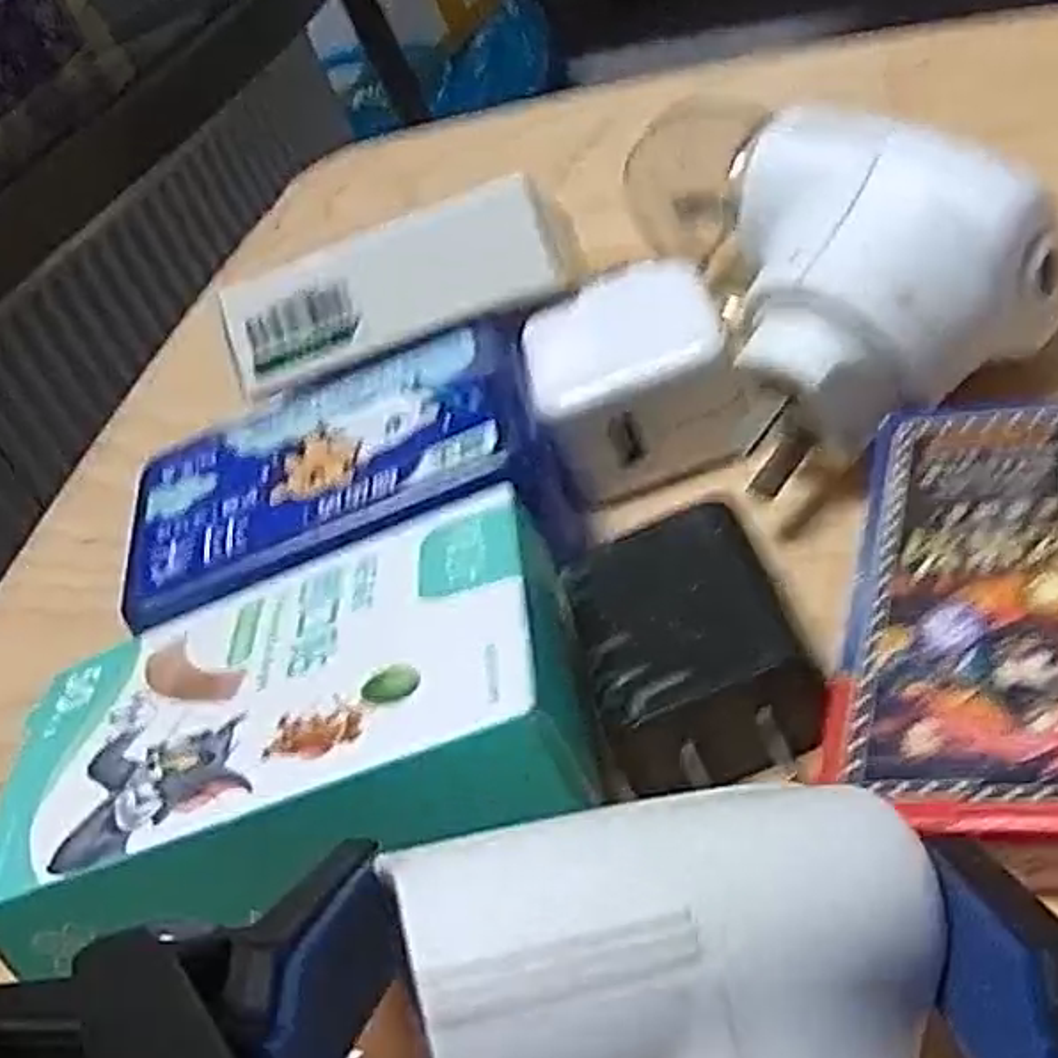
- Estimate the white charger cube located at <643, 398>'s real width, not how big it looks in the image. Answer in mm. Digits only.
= 39
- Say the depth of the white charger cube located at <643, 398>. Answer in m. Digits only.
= 0.256
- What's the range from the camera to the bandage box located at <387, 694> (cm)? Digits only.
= 19.0
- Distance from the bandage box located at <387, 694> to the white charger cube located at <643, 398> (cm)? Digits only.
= 9.1
